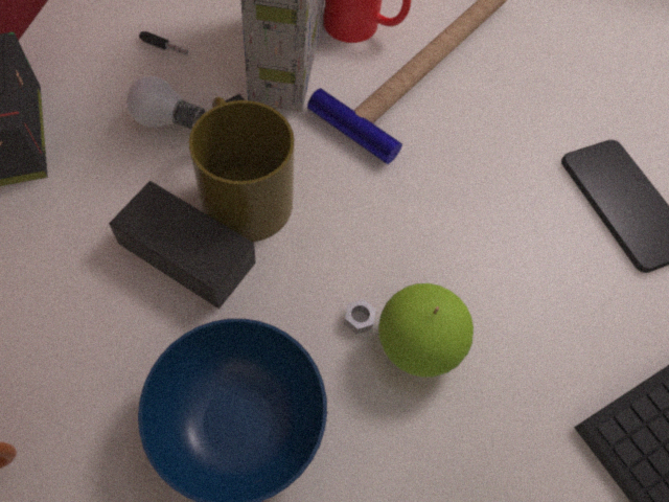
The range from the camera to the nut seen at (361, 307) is 22 inches.
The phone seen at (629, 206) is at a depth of 25 inches.
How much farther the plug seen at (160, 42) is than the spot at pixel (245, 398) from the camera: 7 inches.
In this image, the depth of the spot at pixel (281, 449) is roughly 20 inches.
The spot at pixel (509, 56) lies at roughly 29 inches from the camera.
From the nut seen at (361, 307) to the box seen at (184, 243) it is 7 inches.
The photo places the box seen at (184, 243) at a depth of 22 inches.
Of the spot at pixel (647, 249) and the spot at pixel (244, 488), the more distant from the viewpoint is the spot at pixel (647, 249).
